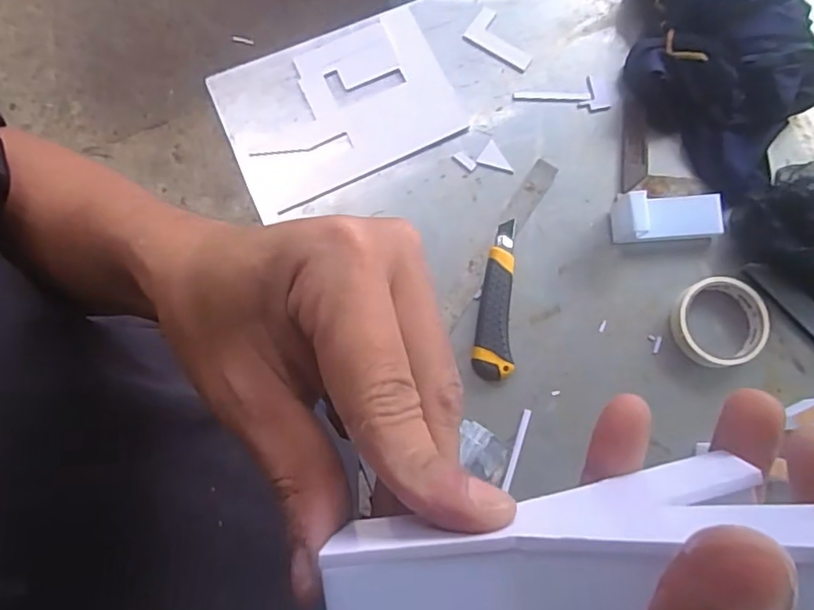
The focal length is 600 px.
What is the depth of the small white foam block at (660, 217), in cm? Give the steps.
Edges: (609, 218), (722, 210)
Real size ≈ 11.7 cm
Apparent size = √((722 − 609)² + (218 − 210)²) = 113 px
Depth = focal length × real size / apparent size = 600 × 11.7 / 113 = 62.1 cm
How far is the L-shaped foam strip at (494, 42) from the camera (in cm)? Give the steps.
Edges: (472, 20), (531, 60)
Real size ≈ 8.2 cm
Apparent size = √((531 − 472)² + (60 − 20)²) = 71 px
Depth = focal length × real size / apparent size = 600 × 8.2 / 71 = 69.3 cm
